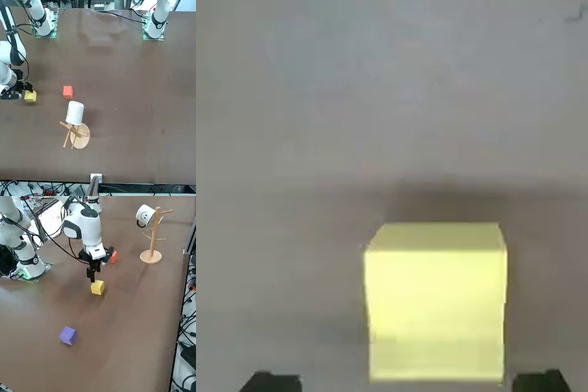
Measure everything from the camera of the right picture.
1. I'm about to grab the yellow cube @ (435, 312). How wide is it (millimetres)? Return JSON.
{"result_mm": 60}
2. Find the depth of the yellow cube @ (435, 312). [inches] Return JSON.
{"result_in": 8.3}
